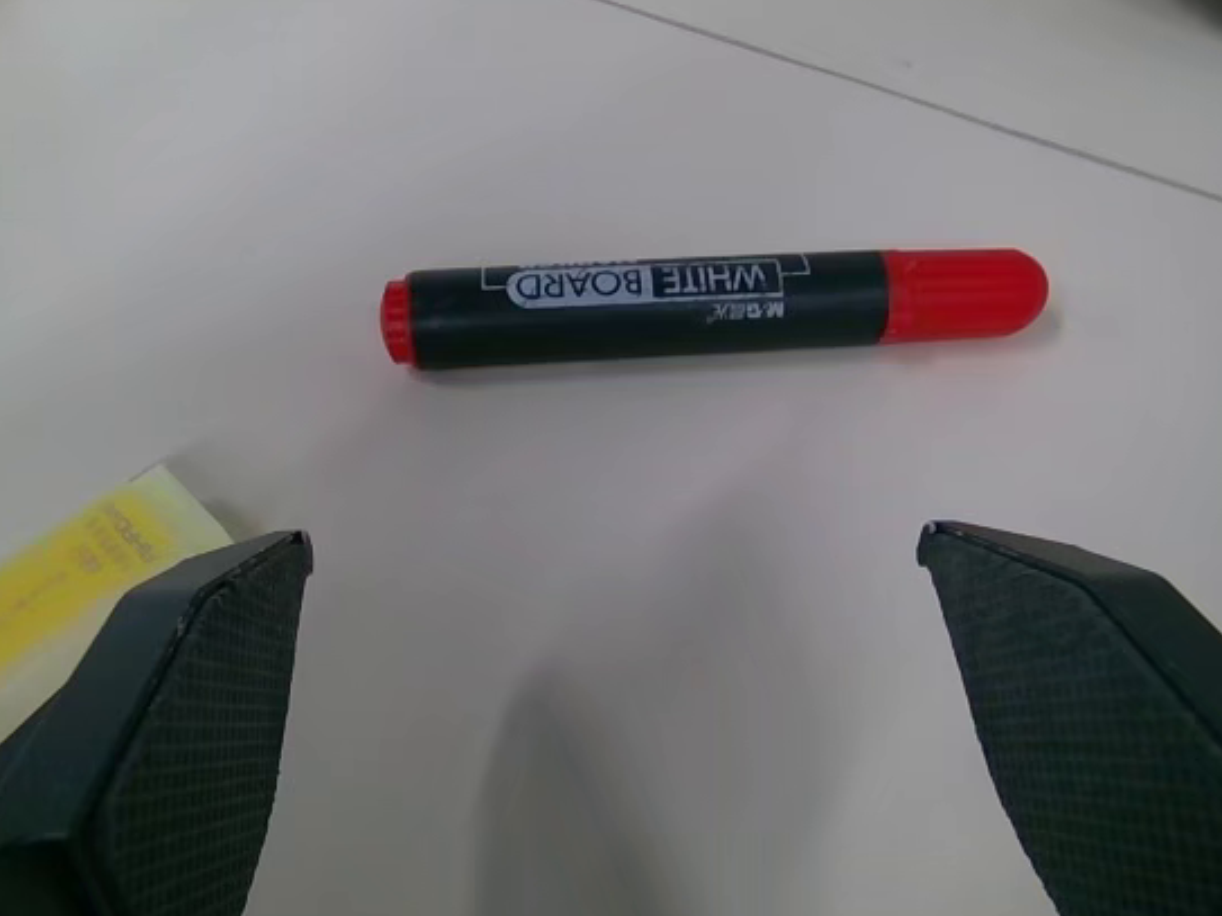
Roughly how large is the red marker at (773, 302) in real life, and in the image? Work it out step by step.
Real span ≈ 12.3 cm
Endpoints: (381, 322), (1046, 289)
Span in the image = √((1046 - 381)² + (322 - 289)²) = 666 px
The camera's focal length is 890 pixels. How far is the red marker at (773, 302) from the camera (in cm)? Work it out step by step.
Depth = focal length · real span / span in the image = 890 · 12.3 / 666 = 16.4 cm
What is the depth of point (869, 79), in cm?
22.0
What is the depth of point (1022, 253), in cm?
16.7
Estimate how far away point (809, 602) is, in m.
0.134
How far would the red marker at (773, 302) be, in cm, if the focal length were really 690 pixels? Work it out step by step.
Depth = focal length · real span / span in the image = 690 · 12.3 / 666 = 12.7 cm
